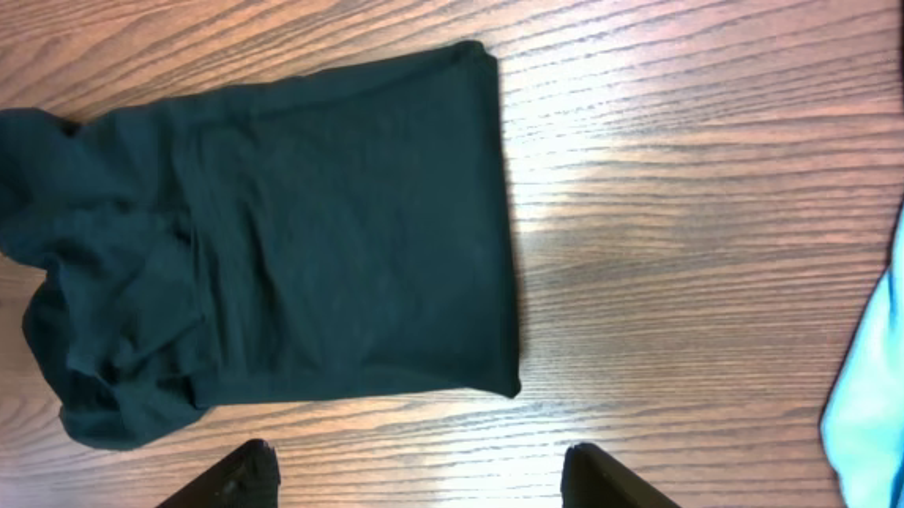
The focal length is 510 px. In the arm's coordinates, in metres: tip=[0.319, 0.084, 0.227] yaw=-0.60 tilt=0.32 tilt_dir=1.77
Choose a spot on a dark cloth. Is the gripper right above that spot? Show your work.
Dark cloth: at (259, 223)
Spot straight below the gripper: (509, 263)
Offset right in the picture: about -0.169 m
Offset up in the picture: about 0.021 m
Picture right, in the arm's axes = (cos(yaw), sin(yaw)) = (cos(-0.60), sin(-0.60)) = (0.825, -0.565)
Picture up, in the arm's axes = (-sin(yaw), cos(yaw)) = (0.565, 0.825)
Move = offset right * picture right + offset up * picture up = -0.169 * (0.825, -0.565) + 0.021 * (0.565, 0.825) = (-0.128, 0.113) m
New position = tip + move = (0.319, 0.084) + (-0.128, 0.113) = (0.191, 0.197) m
Length of the move = sqrt((-0.128)^2 + 0.113^2) = 0.171 m
Lined up (within 0.02 m)? 0.171 >= 0.02, so no
